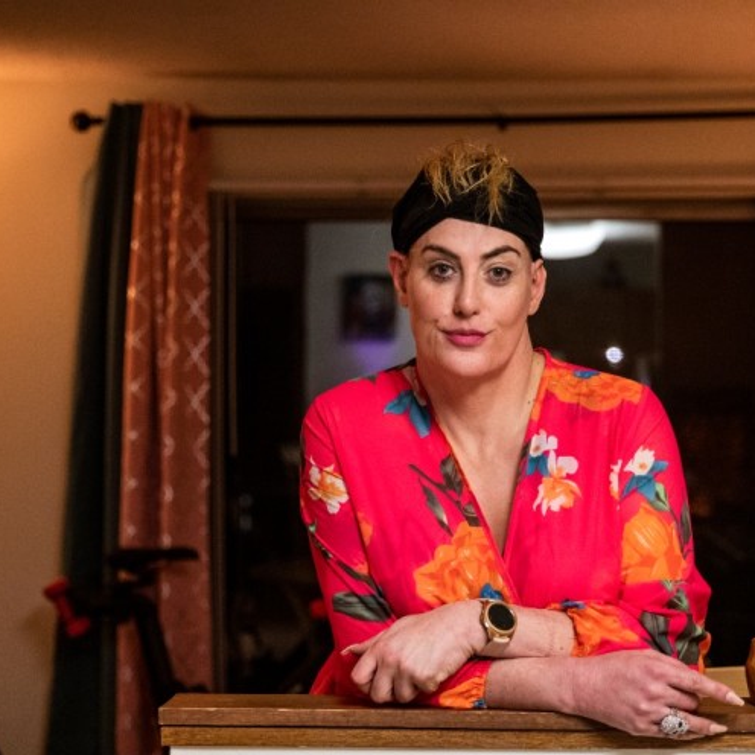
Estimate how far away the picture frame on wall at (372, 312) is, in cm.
497.7
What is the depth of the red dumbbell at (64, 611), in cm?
442.2
